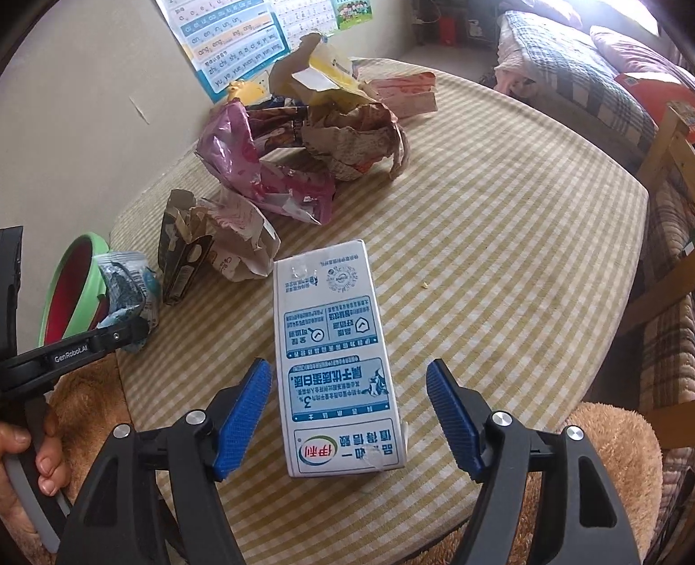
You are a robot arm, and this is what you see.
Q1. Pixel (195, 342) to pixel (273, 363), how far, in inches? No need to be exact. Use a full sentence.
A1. Measured in 3D, the distance from pixel (195, 342) to pixel (273, 363) is 3 inches.

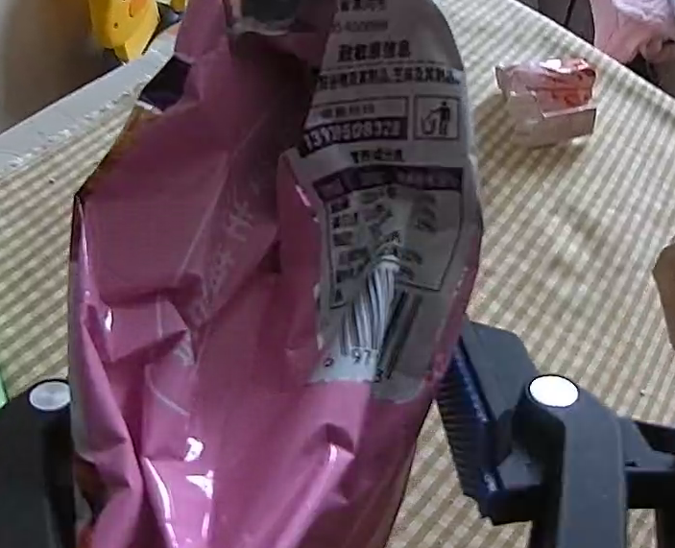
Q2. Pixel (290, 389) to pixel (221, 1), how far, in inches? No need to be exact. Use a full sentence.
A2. Measured in 3D, the distance from pixel (290, 389) to pixel (221, 1) is 2 inches.

